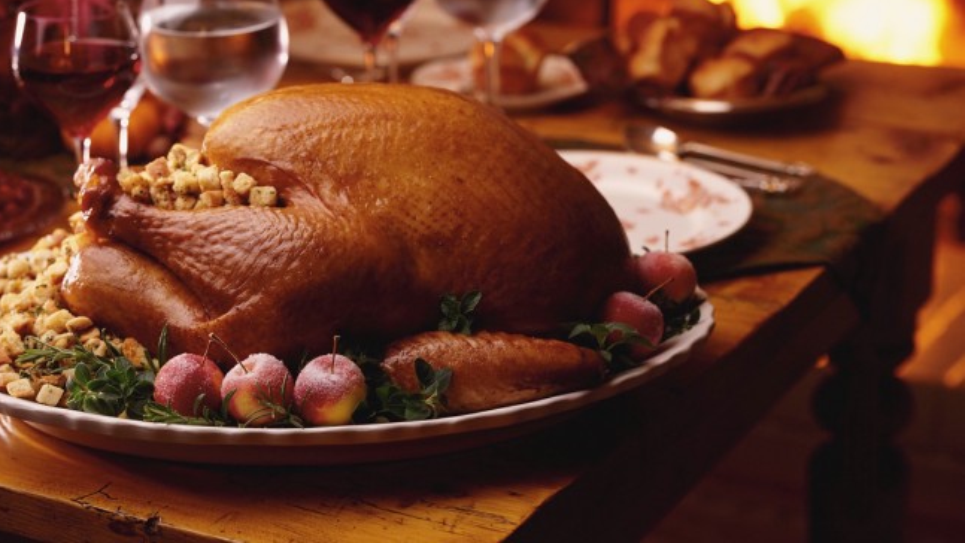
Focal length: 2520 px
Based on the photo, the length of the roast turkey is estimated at 0.3 m.
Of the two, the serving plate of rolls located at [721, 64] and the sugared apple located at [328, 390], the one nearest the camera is the sugared apple.
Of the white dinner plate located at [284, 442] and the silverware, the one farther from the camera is the silverware.
